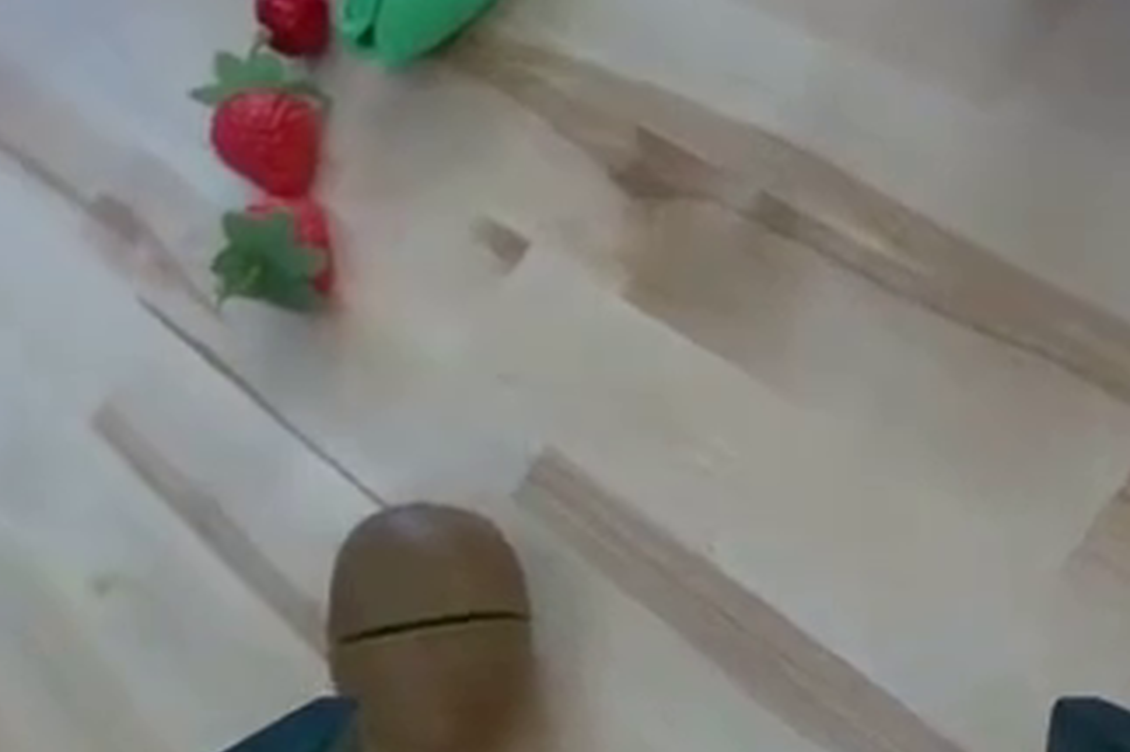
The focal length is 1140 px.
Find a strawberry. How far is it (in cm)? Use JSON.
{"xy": [274, 260], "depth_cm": 33.1}
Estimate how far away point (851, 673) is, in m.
0.264
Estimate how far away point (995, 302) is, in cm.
27.0
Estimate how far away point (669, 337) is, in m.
0.302
